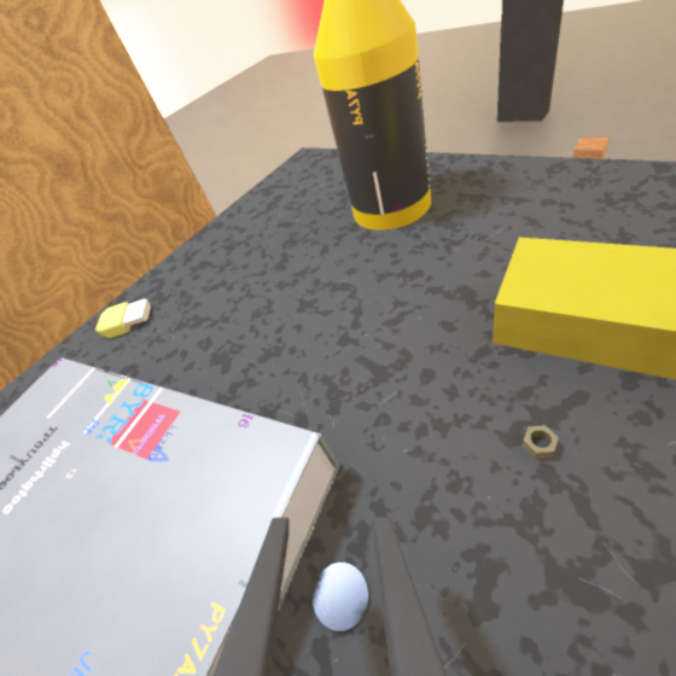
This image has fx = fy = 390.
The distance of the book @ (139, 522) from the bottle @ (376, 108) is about 27.5 cm.
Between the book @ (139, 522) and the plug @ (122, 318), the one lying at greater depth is the plug.
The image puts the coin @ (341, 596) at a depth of 16.0 cm.
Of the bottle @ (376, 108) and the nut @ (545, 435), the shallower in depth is the nut.
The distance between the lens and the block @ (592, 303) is 18.7 cm.
